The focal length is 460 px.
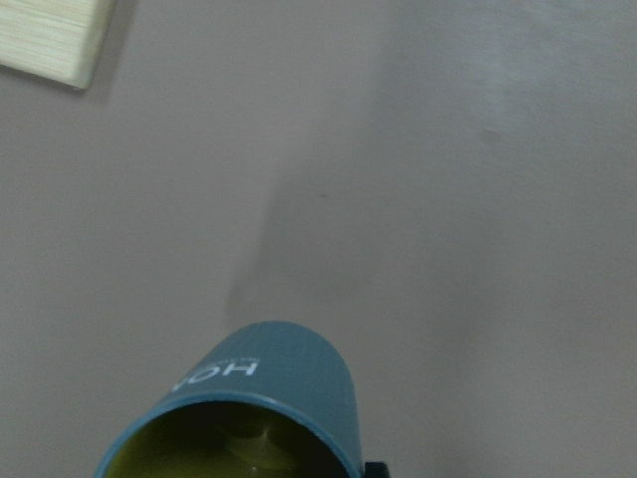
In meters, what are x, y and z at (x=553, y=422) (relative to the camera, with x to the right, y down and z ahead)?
(0.141, 0.112, 0.276)

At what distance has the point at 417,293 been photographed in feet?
0.970

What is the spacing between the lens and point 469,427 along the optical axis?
0.286m

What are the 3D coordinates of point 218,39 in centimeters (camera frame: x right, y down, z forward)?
(-7.2, -14.2, 32.9)

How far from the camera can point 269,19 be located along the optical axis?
32.2 centimetres

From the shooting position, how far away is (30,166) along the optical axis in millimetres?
359

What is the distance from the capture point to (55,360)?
34.9 centimetres

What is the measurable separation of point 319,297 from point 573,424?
6.74 inches

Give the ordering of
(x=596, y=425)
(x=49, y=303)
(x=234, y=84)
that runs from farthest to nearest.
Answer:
(x=49, y=303) → (x=234, y=84) → (x=596, y=425)

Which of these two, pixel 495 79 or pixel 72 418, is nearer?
pixel 495 79

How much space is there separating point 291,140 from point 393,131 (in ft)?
0.229

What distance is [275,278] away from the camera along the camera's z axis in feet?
1.034

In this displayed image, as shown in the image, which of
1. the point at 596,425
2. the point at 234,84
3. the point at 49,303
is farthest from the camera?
the point at 49,303

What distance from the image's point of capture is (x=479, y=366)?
286 millimetres

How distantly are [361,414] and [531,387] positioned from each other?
10.7cm

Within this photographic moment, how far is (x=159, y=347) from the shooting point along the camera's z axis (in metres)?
0.331

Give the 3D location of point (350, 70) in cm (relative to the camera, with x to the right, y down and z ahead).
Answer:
(2.1, -11.2, 30.9)

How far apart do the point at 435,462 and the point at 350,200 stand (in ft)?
0.575

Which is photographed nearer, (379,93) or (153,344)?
(379,93)

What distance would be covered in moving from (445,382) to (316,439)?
0.357 feet

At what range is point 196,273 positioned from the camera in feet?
1.074

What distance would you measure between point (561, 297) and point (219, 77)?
269 millimetres
